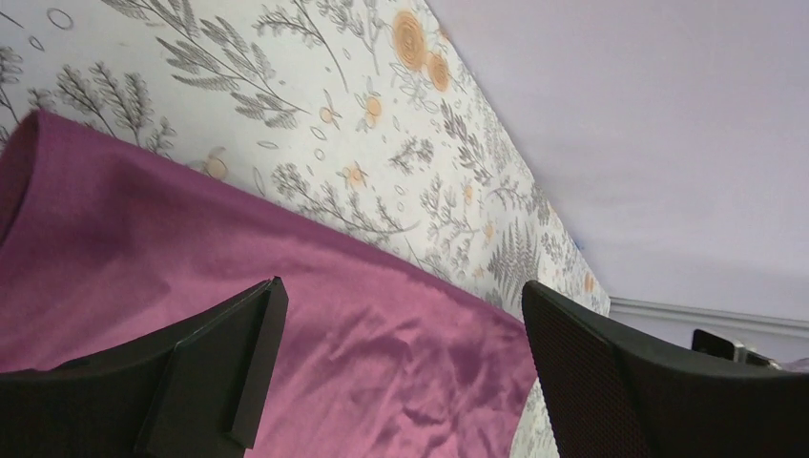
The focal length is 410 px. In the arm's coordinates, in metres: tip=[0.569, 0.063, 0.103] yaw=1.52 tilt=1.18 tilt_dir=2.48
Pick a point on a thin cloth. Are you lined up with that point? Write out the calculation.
Thin cloth: at (135, 242)
Going straight down, the gripper lands at: (260, 270)
Error right in the image ≈ -0.055 m
Error up in the image ≈ 0.014 m
Image right, in the arm's axes = (cos(yaw), sin(yaw)) = (cos(1.52), sin(1.52)) = (0.051, 0.999)
Image up, in the arm's axes = (-sin(yaw), cos(yaw)) = (-0.999, 0.051)
Move = error right · image right + error up · image up = -0.055 · (0.051, 0.999) + 0.014 · (-0.999, 0.051) = (-0.017, -0.054) m
New position = tip + move = (0.569, 0.063) + (-0.017, -0.054) = (0.552, 0.009) m
Distance to move = √((-0.017)² + (-0.054)²) = 0.057 m
Lined up (within 0.02 m)? 0.057 ≥ 0.02, so no
